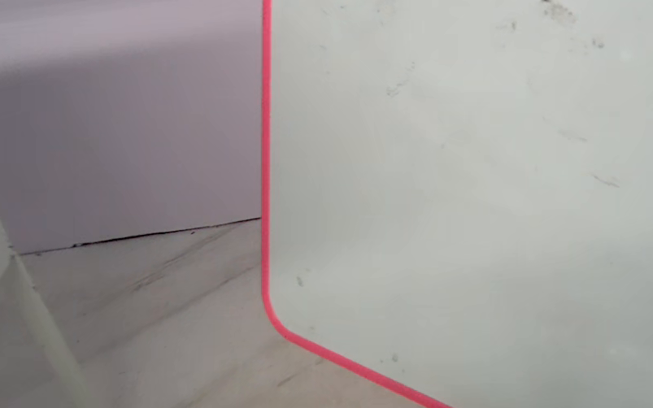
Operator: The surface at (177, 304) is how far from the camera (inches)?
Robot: roughly 18.4 inches
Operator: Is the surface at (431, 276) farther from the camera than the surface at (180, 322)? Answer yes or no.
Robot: no
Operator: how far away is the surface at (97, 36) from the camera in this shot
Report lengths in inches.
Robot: roughly 17.8 inches
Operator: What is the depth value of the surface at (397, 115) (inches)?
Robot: roughly 10.3 inches
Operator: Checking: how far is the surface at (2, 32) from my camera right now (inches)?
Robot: roughly 17.8 inches
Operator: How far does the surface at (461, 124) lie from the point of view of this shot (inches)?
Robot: roughly 9.5 inches
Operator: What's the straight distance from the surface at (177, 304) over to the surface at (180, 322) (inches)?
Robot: roughly 0.9 inches
